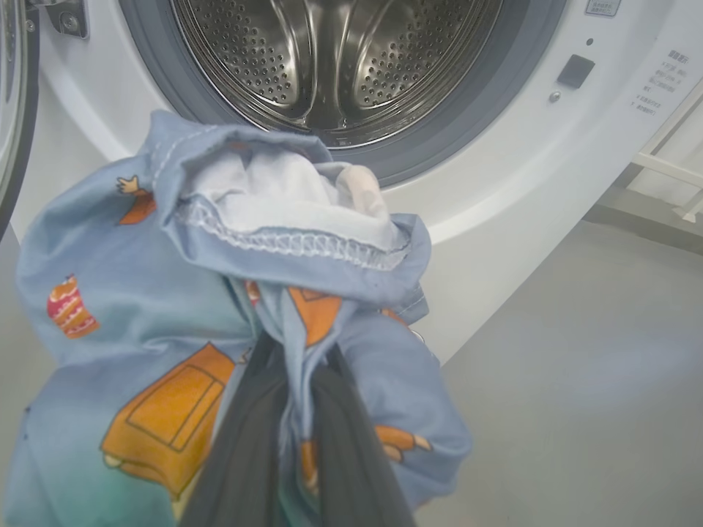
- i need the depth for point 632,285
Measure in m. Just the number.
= 1.052
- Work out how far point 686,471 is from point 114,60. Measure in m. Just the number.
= 0.983
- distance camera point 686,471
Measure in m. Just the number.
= 0.645
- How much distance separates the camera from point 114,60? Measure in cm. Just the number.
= 26.1
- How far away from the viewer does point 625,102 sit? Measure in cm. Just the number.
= 31.2
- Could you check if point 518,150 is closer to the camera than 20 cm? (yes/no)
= no
